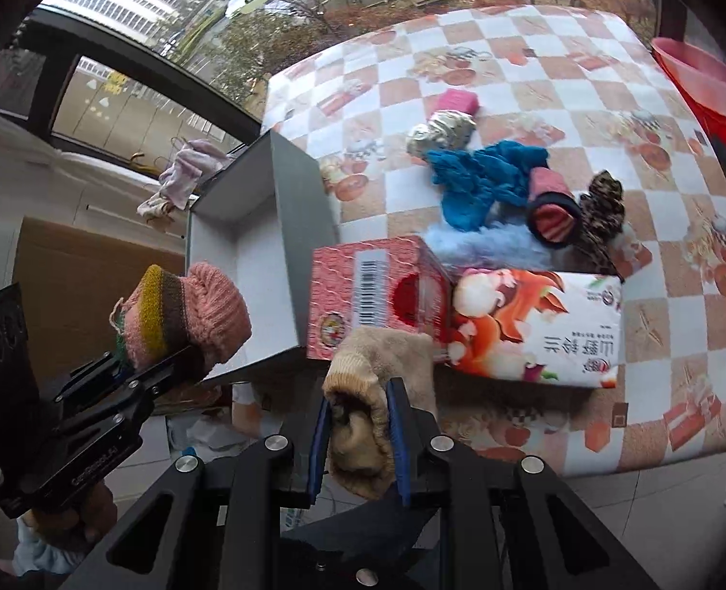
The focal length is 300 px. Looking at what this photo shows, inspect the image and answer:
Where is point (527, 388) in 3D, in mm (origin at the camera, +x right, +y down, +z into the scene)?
(164, 90, 251)

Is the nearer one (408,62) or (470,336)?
(470,336)

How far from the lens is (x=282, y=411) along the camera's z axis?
37.8cm

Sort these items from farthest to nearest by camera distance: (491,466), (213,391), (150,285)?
(213,391) > (150,285) > (491,466)

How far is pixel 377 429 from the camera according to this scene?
0.349 ft

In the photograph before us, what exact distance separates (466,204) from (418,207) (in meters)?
0.07

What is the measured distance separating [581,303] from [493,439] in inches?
6.18

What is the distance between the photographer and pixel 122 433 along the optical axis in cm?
9.1

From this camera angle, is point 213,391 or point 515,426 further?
point 213,391

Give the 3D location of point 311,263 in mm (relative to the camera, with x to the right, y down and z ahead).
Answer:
(-53, -33, 305)

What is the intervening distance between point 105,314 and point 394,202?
3.104ft

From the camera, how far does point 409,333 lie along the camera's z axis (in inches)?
5.90

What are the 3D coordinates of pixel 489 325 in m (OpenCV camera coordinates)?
(0.101, 0.024, 0.222)

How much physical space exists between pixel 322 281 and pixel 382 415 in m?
0.11

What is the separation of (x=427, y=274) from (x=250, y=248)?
359 millimetres

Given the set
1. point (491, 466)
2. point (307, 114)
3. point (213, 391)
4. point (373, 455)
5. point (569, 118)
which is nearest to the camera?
point (491, 466)

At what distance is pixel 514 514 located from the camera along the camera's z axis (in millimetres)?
54

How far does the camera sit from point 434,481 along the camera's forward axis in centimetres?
6.5

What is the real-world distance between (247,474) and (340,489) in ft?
3.46

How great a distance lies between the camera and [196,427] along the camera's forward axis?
100.5 cm

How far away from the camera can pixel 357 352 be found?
0.12m

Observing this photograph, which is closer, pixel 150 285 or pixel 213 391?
pixel 150 285

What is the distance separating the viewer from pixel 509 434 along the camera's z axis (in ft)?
0.80
